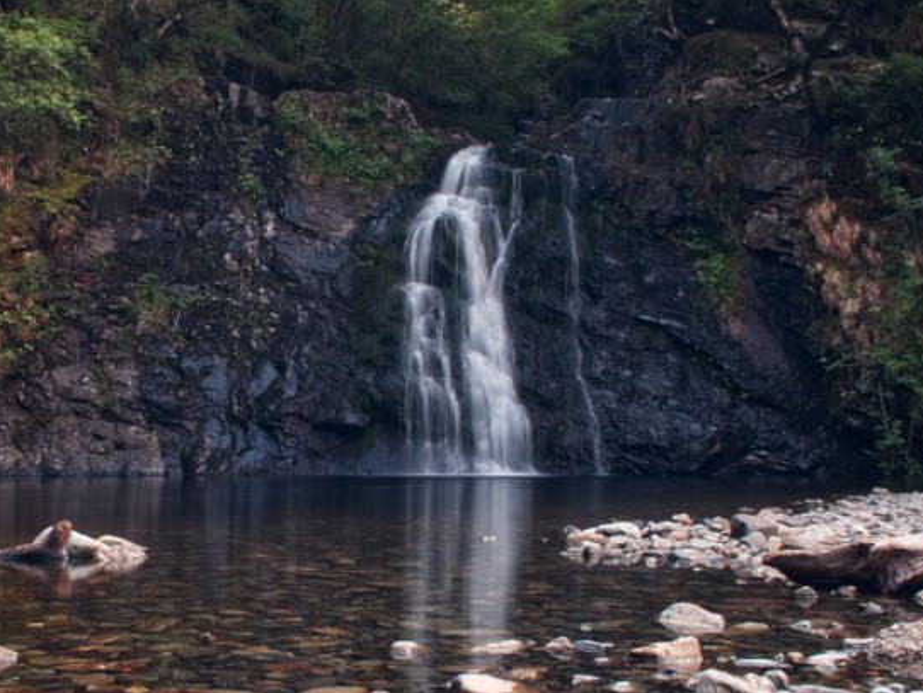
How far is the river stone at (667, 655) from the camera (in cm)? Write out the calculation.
Opposite edges: (631, 655), (699, 640)
Physical span ≈ 31.9 cm
Apparent span = √((699 - 631)² + (655 - 640)²) = 70 px
Focal length ≈ 920 px
Distance from the camera = focal length × physical span / apparent span = 920 × 31.9 / 70 = 419.3 cm
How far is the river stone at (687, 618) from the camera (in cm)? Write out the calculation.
Opposite edges: (657, 618), (725, 620)
Physical span ≈ 37.8 cm
Apparent span = √((725 - 657)² + (620 - 618)²) = 68 px
Distance from the camera = focal length × physical span / apparent span = 920 × 37.8 / 68 = 511.4 cm
